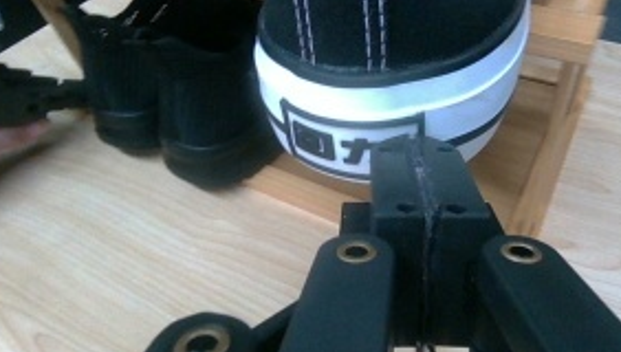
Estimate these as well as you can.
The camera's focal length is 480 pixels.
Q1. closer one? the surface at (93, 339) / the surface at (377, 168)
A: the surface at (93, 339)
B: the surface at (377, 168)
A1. B: the surface at (377, 168)

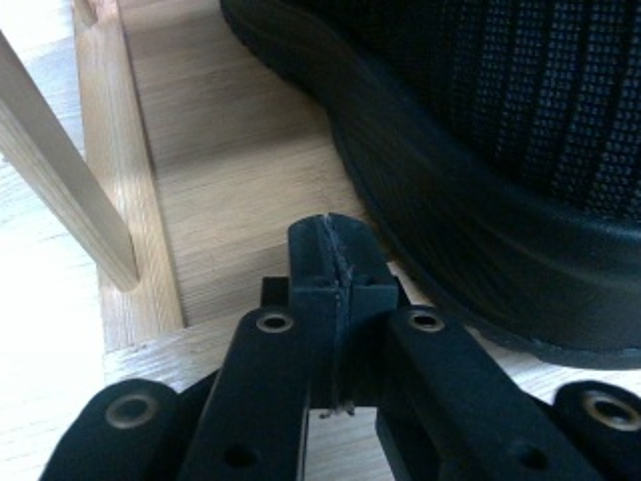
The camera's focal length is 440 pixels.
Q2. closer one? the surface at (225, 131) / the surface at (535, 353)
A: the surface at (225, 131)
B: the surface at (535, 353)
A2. B: the surface at (535, 353)

